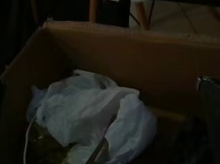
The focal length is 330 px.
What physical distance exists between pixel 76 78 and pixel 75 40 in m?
0.06

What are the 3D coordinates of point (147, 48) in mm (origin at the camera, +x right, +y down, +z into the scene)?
(49, -44, 440)

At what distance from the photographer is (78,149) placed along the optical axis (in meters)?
0.52

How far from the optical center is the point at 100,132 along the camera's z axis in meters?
0.49

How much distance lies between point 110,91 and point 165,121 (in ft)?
0.36

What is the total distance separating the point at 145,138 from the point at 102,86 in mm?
105

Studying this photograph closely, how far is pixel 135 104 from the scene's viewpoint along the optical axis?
44.4 cm

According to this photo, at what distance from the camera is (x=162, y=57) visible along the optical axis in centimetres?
44.0

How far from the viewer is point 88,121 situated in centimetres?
48.6

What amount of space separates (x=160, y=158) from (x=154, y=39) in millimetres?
182

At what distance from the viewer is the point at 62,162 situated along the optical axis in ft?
1.73

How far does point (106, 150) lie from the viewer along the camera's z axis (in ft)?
1.55

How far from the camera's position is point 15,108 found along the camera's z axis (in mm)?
507

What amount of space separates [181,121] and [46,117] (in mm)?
200

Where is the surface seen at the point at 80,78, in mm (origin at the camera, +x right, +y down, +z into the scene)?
(-47, -6, 527)

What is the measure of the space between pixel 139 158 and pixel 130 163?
15 mm

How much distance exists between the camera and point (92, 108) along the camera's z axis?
0.48 meters

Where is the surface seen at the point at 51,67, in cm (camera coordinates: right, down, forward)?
(-9.7, -2.5, 54.6)
